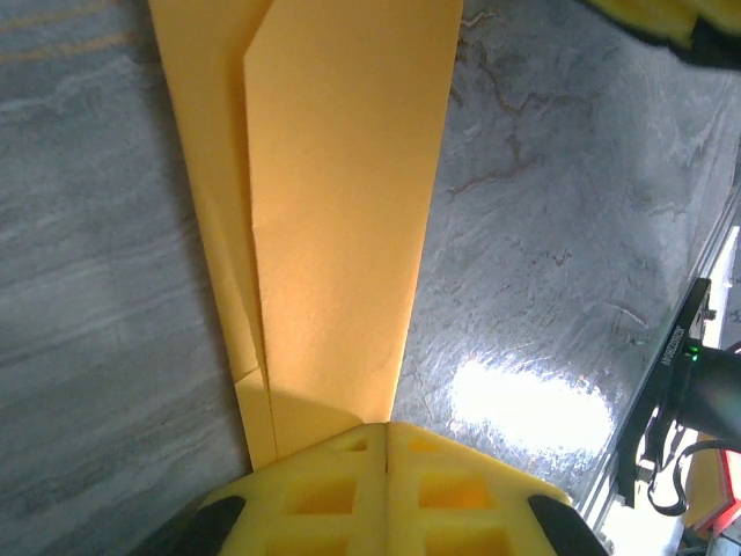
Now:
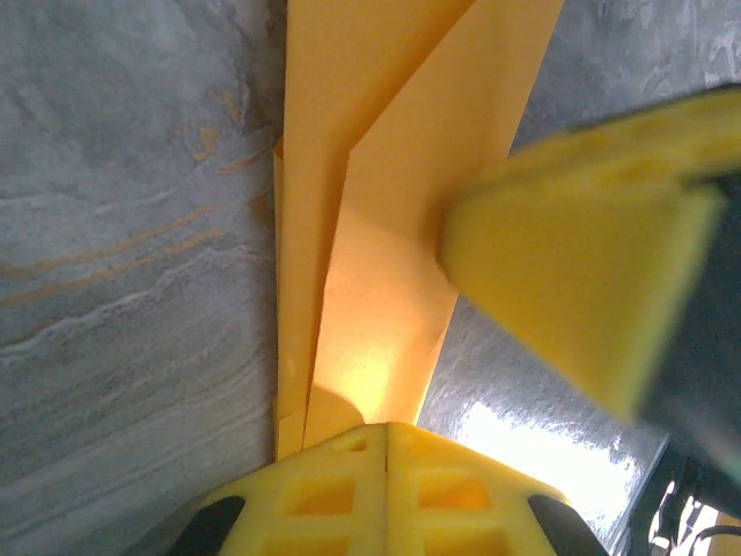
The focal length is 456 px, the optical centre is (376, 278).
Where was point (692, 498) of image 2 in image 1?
[676, 422]
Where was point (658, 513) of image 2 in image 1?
[644, 436]
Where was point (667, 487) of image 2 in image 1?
[652, 410]
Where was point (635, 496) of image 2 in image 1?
[622, 419]
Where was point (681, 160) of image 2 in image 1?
out of view
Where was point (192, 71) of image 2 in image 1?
out of view
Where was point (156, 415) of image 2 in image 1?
[75, 267]
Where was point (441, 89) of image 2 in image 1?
out of view
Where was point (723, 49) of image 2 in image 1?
out of view
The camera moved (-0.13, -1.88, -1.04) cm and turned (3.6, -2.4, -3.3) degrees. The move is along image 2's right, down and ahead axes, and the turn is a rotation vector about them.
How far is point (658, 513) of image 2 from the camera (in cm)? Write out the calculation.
In image 1: (644, 436)
Lens distortion: small
With the camera's turn undone = (644, 436) rotated by (-3.6, 2.4, 3.3) degrees = (667, 490)
Shift in y = 490 - 513 = -23 px
Pixels from centre = 490 - 278 = 212 px
Depth = (focal length × move down - pixels from centre × move ahead) / shift = (456 × (-1.88) - 212 × (-1.04)) / (-23) = (-857.28 - (-220.48)) / (-23) = -636.8 / (-23) = 27.7 cm
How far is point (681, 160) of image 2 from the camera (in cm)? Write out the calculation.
In image 1: out of view, so can't triangulate
Depth by eye ≈ 6.6 cm
